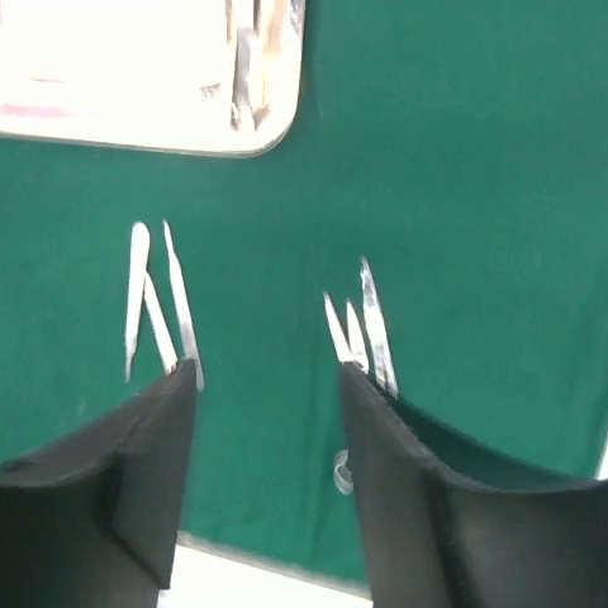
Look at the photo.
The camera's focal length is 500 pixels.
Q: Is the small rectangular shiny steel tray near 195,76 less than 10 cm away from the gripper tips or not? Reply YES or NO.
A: NO
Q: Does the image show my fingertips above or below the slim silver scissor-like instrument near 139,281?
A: below
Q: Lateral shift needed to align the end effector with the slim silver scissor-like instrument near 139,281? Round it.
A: left: 9 cm
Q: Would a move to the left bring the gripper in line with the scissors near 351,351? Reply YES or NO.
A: NO
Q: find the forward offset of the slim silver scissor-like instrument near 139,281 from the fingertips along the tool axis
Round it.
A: roughly 16 cm
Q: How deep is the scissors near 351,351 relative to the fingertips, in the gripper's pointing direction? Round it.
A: roughly 11 cm
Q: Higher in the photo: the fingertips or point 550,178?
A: point 550,178
